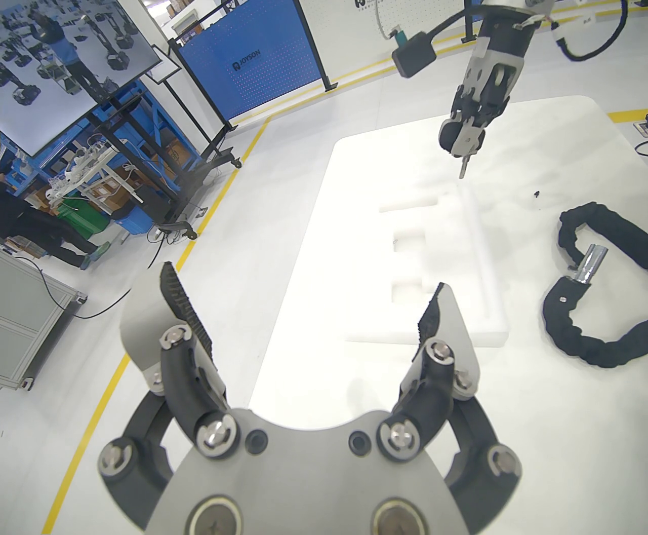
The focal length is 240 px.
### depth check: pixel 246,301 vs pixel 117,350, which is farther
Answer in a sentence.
Of pixel 246,301 and pixel 117,350, the one farther from the camera is pixel 117,350.

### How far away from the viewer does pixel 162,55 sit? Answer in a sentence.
The distance from the camera to pixel 162,55 is 2.20 m.

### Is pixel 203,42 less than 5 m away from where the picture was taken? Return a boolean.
true

